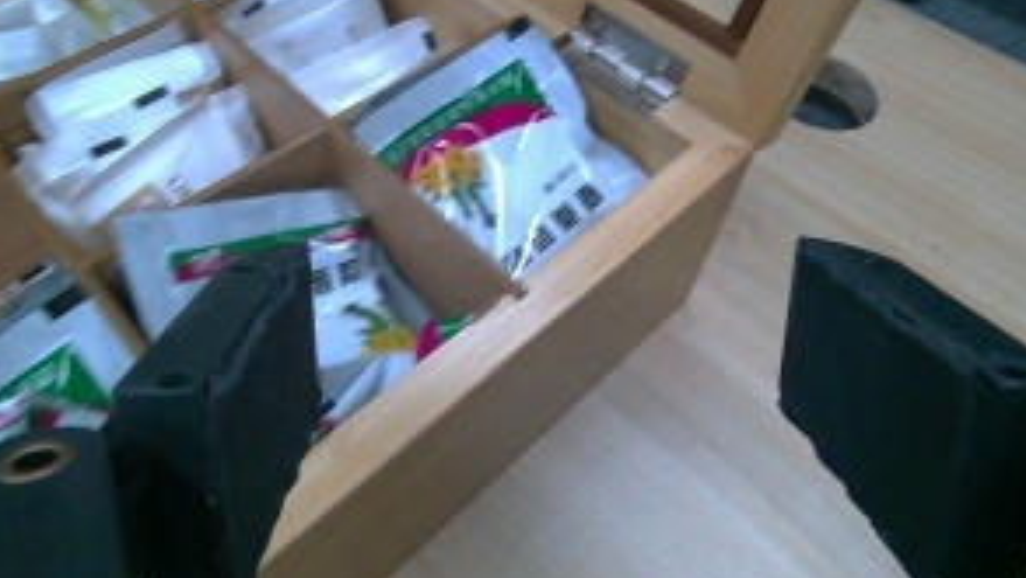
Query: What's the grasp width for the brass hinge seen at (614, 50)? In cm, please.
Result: 1.8 centimeters
